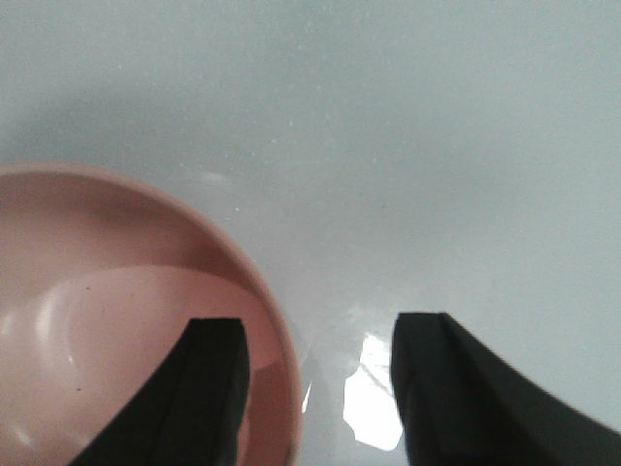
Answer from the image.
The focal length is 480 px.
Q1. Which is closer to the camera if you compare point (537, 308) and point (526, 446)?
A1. Point (526, 446)

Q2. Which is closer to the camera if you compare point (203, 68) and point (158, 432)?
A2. Point (158, 432)

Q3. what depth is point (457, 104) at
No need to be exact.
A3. 18 cm

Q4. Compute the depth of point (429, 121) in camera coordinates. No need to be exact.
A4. 18 cm

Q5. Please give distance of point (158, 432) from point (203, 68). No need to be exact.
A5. 14 cm

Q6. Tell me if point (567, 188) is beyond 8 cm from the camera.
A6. Yes

